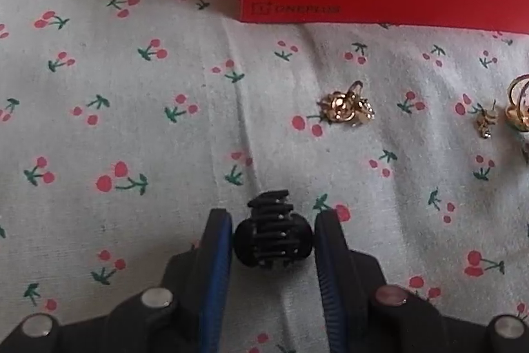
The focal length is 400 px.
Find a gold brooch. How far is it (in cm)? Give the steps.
Pixel: (345, 108)
Edges: (321, 118), (367, 99)
Size in the image = sqrt((367 - 321)^2 + (118 - 99)^2) = 50 px
Physical size: about 2.1 cm
Distance = focal length * physical size / size in the image = 400 * 2.1 / 50 = 16.8 cm
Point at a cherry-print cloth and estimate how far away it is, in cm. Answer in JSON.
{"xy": [29, 78], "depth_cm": 14.4}
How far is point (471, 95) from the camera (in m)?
0.173
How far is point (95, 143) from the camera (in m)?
0.138
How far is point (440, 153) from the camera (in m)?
0.157
